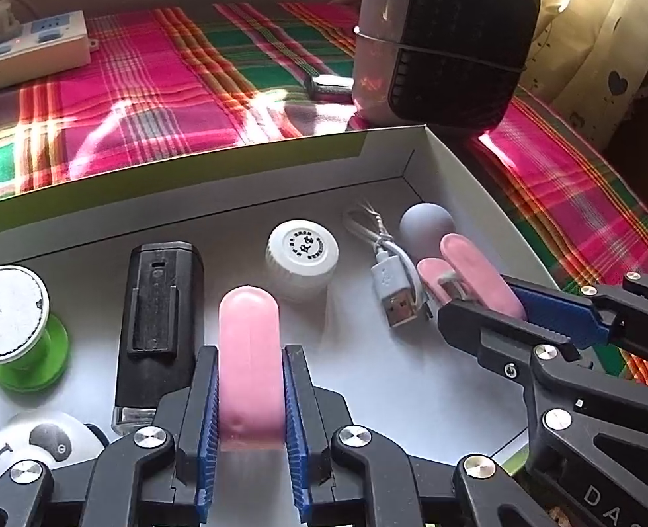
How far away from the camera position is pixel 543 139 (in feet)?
1.056

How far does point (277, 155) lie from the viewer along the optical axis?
0.535ft

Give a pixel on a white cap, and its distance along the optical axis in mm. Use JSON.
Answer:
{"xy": [302, 255], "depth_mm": 148}

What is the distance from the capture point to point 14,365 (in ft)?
0.337

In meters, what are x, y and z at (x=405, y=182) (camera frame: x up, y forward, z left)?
(0.043, 0.215, -0.045)

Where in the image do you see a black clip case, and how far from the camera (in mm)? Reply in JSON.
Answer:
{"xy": [155, 321], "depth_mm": 116}

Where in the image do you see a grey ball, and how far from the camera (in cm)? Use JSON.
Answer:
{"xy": [426, 225], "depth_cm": 17.0}

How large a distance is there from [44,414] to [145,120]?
0.171 m

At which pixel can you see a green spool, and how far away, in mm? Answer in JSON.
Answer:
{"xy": [10, 321], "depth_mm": 91}

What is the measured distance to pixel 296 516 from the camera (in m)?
0.111

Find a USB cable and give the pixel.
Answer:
[388,268]

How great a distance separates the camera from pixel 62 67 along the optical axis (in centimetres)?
22.5

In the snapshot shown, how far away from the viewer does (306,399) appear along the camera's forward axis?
0.093 meters

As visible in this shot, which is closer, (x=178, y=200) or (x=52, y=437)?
(x=52, y=437)

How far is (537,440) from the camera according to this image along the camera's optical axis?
84 millimetres

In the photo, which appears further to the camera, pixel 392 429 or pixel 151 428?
pixel 392 429

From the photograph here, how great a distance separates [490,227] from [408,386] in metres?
0.080

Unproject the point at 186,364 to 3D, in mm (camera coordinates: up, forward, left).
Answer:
(-30, 112, 39)

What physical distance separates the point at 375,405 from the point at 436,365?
0.032m

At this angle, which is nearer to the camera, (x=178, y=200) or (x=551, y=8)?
(x=178, y=200)

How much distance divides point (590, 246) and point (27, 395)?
320 millimetres

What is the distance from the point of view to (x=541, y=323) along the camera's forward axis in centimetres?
13.8

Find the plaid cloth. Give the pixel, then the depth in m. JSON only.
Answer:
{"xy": [150, 88], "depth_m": 0.227}
